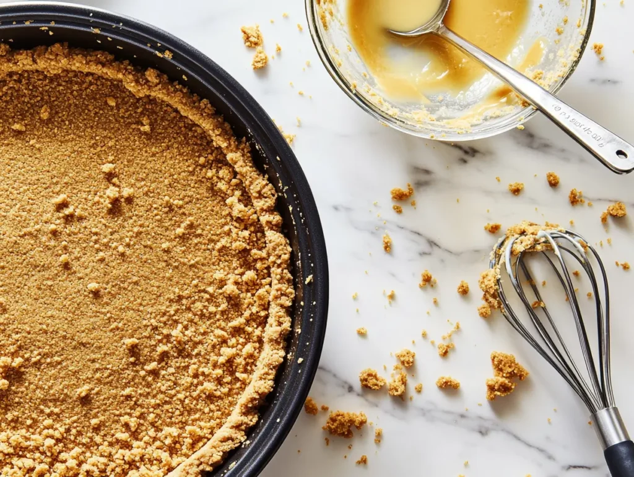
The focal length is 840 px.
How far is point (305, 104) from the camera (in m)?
0.382
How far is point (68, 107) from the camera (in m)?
0.348
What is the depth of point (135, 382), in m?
0.344
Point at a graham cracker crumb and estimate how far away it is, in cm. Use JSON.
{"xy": [344, 423], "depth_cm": 37.0}
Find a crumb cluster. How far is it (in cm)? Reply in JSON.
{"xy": [504, 375], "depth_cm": 37.6}
